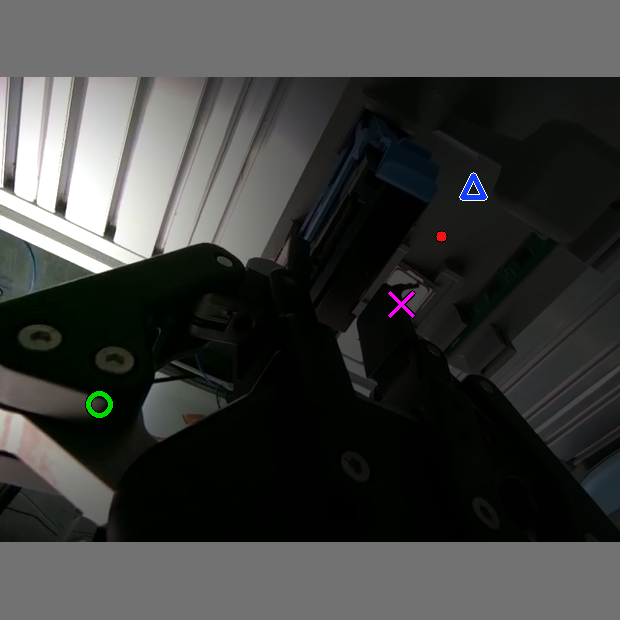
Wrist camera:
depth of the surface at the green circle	6.1 cm.
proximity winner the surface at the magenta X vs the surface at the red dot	The surface at the magenta X.
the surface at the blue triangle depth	24.3 cm.
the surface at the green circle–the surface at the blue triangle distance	24.6 cm.
